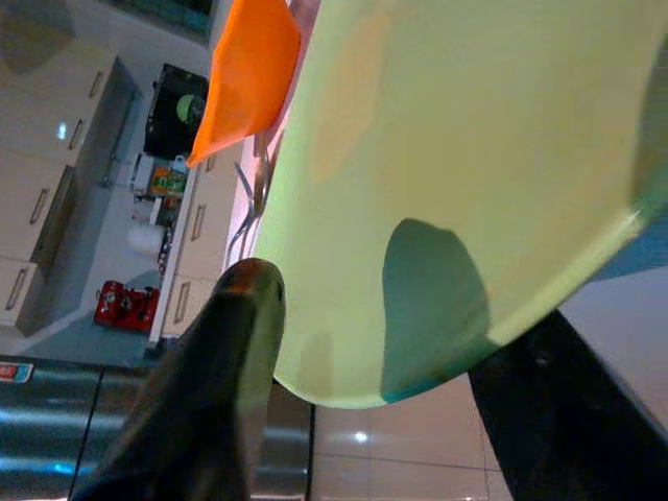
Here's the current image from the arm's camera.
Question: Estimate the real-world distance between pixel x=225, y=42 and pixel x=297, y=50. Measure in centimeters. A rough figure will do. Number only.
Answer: 8

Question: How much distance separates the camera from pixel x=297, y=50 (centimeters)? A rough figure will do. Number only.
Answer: 34

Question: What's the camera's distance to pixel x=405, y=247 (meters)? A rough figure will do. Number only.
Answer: 0.11

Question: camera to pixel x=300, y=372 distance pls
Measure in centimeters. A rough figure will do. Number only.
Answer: 12

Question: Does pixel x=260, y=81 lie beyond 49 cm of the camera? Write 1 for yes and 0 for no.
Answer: 0

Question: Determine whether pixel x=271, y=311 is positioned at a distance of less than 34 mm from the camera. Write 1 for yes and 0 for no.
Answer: 0

